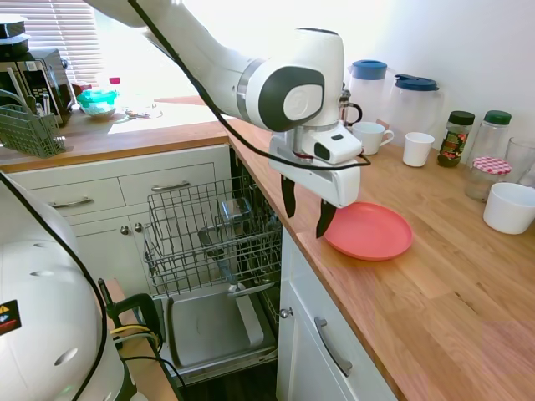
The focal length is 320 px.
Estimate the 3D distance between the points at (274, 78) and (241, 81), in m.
0.056
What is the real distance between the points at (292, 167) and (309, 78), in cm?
20.2
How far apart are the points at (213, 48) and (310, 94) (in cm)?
14.9
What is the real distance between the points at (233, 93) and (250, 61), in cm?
4.9
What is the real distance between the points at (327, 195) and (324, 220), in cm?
6.2
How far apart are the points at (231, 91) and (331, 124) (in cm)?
16.3
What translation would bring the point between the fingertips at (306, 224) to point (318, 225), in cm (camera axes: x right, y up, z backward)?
1.7, 0.1, 4.9
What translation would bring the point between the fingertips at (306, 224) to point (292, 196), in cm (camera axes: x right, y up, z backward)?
-2.9, 5.6, 0.1
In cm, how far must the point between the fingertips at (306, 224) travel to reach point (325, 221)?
6.7
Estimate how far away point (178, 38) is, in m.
0.396
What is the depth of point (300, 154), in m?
0.546
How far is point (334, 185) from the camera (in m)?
0.520
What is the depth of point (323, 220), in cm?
58.7
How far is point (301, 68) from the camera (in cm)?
41.5
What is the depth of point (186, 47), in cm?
41.0
